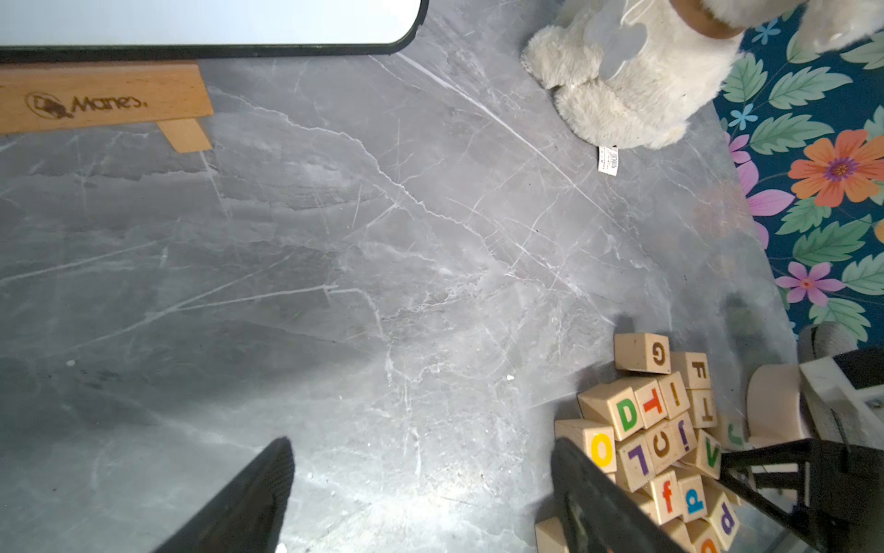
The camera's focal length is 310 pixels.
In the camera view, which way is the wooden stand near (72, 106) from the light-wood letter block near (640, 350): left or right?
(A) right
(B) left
B

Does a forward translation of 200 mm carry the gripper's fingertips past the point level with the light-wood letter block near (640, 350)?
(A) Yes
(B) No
A

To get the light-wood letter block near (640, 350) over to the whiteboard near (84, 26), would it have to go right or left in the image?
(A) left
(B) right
A

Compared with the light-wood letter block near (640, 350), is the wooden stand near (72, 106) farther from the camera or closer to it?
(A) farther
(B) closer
B

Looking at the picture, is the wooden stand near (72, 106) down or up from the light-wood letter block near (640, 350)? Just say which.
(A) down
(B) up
B

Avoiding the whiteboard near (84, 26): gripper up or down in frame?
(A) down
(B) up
A

